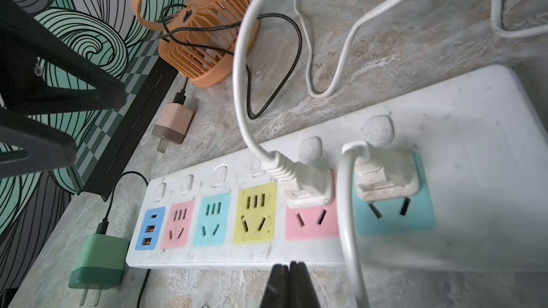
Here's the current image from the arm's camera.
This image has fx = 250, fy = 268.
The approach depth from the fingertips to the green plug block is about 0.110 metres.
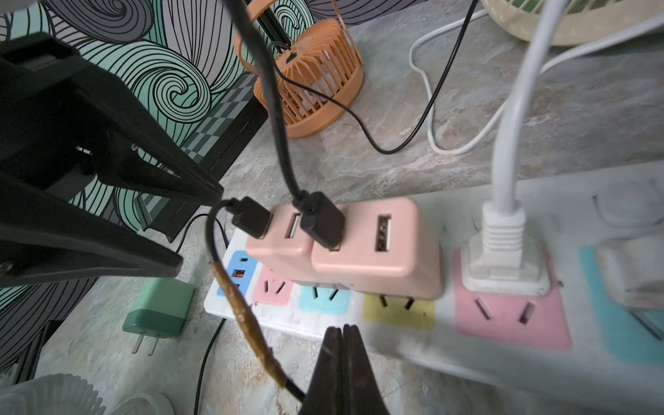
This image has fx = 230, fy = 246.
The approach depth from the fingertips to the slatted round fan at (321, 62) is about 0.243 metres.
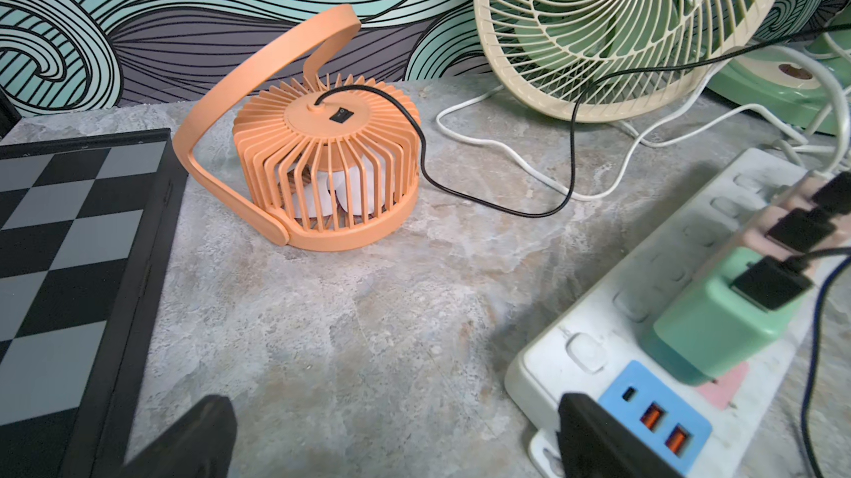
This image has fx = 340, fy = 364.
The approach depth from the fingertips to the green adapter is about 0.032 metres.
